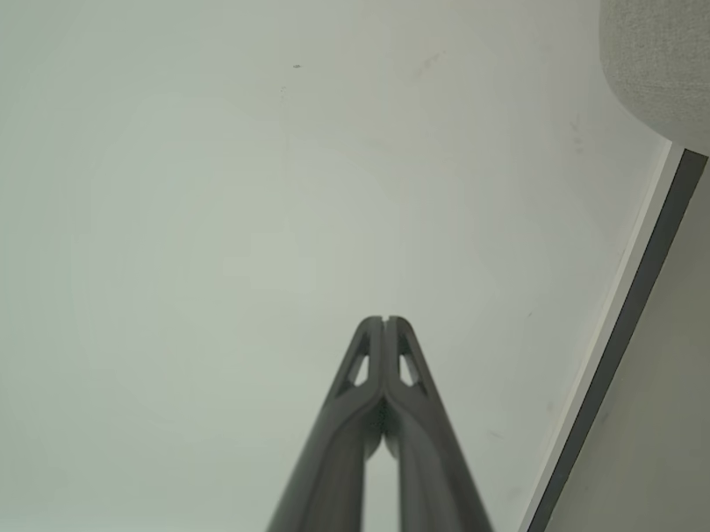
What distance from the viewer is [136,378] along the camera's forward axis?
769 millimetres

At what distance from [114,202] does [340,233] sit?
327 mm

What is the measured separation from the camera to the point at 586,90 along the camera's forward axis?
56.2 centimetres

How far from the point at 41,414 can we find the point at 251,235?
55.8cm

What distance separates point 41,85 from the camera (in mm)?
594

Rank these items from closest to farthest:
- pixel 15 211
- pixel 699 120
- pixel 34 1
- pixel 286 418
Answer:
1. pixel 699 120
2. pixel 34 1
3. pixel 15 211
4. pixel 286 418

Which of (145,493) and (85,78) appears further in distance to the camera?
(145,493)

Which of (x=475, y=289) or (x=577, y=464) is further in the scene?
(x=577, y=464)

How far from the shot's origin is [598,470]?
0.78 metres

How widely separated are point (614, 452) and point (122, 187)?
942mm

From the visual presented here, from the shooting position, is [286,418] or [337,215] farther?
[286,418]

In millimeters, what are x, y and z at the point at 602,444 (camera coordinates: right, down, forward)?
(488, 353, 778)

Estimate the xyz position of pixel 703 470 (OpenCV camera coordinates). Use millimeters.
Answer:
(492, 288, 533)

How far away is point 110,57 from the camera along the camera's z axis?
1.898 ft

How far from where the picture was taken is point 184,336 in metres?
0.73

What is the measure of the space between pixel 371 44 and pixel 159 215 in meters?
0.38

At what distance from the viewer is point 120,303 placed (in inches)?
28.12

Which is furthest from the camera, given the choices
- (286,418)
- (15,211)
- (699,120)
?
(286,418)

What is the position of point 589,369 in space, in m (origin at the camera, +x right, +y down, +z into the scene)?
(0.418, 0.185, 0.721)

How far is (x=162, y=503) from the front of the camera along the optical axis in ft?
2.92

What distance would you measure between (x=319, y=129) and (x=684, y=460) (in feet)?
2.36

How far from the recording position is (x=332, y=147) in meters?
0.61

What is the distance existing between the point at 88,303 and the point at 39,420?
29.7 centimetres
